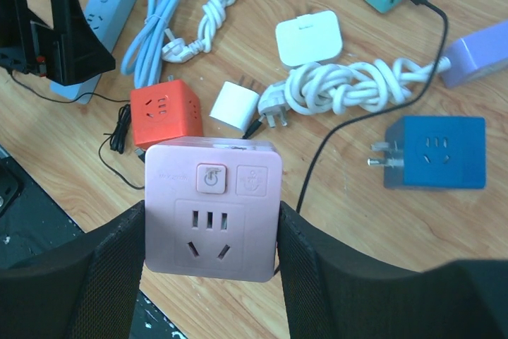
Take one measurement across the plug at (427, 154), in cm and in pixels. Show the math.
Actual size ~ 6.0 cm
Edges: (427, 116), (427, 188)
Size in the image = 188 - 116 = 72 px
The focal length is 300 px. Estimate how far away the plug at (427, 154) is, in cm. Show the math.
Distance from the camera = focal length * actual size / size in the image = 300 * 6.0 / 72 = 25.0 cm
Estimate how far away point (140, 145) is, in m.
0.308
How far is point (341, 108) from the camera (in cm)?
27.7
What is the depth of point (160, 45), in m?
0.350
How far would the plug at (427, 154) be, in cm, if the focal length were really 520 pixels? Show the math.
Distance from the camera = focal length * actual size / size in the image = 520 * 6.0 / 72 = 43.3 cm
